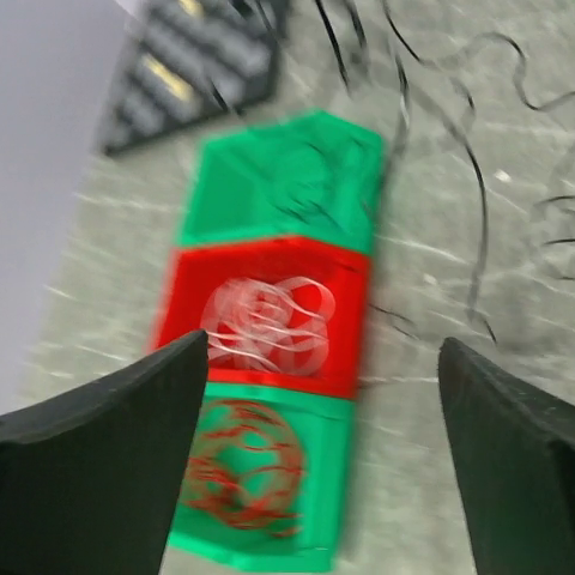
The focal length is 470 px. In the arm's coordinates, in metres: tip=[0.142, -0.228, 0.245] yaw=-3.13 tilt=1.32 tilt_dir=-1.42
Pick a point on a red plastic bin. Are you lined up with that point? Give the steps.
Red plastic bin: at (274, 260)
Spot straight below the gripper: (488, 428)
Gap right in the picture ≈ -0.155 m
Gap up in the picture ≈ 0.144 m
Picture right, in the arm's axes = (cos(yaw), sin(yaw)) = (cos(-3.13), sin(-3.13)) = (-1.000, -0.012)
Picture up, in the arm's axes = (-sin(yaw), cos(yaw)) = (0.012, -1.000)
Move = gap right × picture right + gap up × picture up = -0.155 × (-1.000, -0.012) + 0.144 × (0.012, -1.000) = (0.157, -0.142) m
Target = tip + move = (0.142, -0.228) + (0.157, -0.142) = (0.299, -0.370) m
Distance to move = √(0.157² + (-0.142)²) = 0.212 m
Lined up (within 0.02 m)? 0.212 ≥ 0.02, so no
